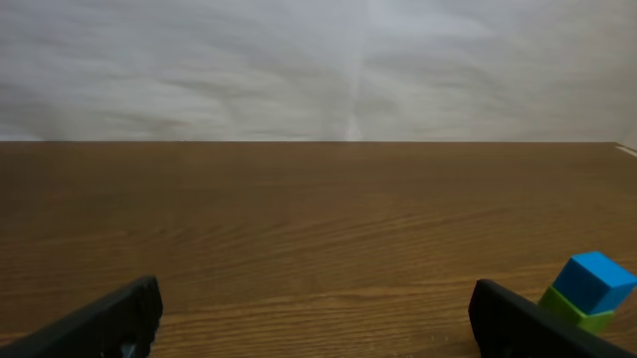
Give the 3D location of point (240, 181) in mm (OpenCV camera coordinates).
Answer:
(-110, 3, 499)

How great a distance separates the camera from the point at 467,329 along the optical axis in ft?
0.994

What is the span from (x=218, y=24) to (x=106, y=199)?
0.319 m

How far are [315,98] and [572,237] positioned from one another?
0.468 m

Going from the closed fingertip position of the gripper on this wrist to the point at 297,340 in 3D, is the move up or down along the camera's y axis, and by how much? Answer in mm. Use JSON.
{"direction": "down", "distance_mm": 103}

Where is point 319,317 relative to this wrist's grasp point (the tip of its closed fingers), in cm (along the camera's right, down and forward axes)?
(0.8, 9.3, 20.4)

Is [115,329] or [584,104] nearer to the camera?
[115,329]

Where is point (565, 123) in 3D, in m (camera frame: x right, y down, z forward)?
(0.632, -0.139, 0.794)

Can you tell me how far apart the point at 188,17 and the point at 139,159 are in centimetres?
24.1

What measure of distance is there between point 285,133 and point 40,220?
404mm

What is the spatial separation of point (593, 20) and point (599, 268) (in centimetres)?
71.7

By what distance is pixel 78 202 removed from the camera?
1.354 ft

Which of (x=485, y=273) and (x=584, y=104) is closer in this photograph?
(x=485, y=273)

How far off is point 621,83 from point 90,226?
111.4 centimetres

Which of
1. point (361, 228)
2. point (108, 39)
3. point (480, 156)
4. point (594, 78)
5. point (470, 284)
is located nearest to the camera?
point (470, 284)

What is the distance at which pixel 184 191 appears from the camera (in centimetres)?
45.9

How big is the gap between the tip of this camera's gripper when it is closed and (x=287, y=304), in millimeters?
230

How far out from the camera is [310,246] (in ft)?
1.268

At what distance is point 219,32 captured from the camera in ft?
1.732

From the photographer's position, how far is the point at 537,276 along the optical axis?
0.378 meters

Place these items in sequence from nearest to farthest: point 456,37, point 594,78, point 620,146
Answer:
1. point 456,37
2. point 594,78
3. point 620,146

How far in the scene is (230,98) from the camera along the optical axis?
586mm

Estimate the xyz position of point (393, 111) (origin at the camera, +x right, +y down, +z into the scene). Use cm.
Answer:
(17.1, -14.1, 67.2)

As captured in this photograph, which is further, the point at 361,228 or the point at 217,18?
the point at 217,18

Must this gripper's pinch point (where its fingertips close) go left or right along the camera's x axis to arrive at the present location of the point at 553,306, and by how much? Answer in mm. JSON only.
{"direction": "right", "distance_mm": 174}

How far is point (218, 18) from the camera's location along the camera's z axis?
518 millimetres

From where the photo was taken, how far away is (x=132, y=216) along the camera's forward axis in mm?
400
